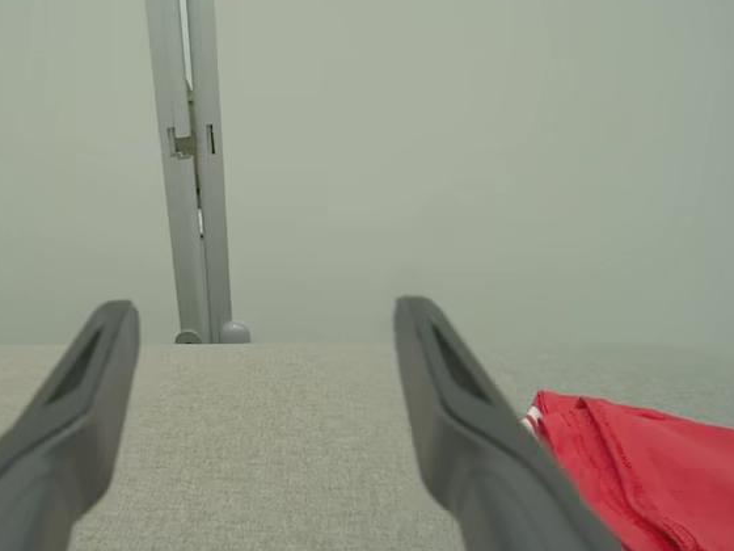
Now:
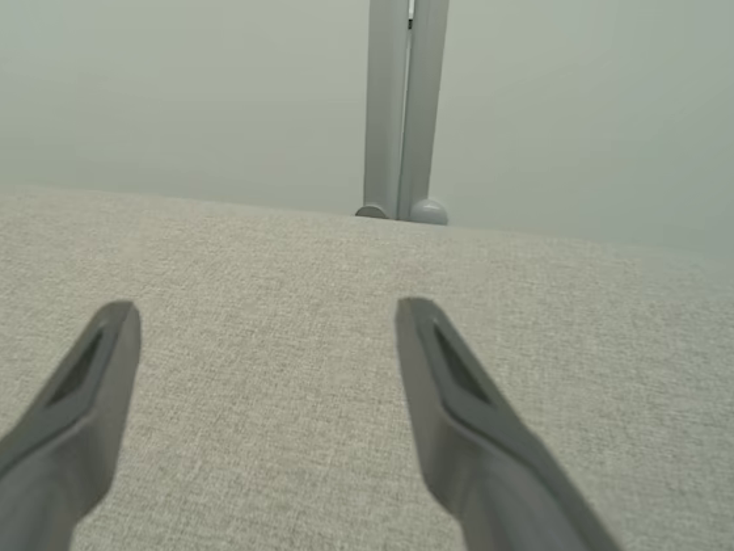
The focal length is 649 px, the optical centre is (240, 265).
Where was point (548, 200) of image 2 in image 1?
[319, 314]
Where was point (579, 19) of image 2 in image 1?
[315, 182]
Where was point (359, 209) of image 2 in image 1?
[178, 335]
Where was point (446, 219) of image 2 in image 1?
[249, 336]
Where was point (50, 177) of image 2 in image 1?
out of view
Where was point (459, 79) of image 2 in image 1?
[239, 229]
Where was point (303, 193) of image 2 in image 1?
hidden
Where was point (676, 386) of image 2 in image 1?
[341, 430]
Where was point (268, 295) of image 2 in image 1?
hidden
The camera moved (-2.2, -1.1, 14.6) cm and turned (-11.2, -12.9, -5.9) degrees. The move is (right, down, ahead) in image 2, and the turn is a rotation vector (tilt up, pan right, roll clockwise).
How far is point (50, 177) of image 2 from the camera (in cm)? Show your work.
In image 1: out of view, so can't triangulate
Depth by eye ≈ 85.2 cm
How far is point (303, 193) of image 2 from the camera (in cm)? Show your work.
In image 1: hidden, so can't triangulate
Depth by eye ≈ 73.4 cm
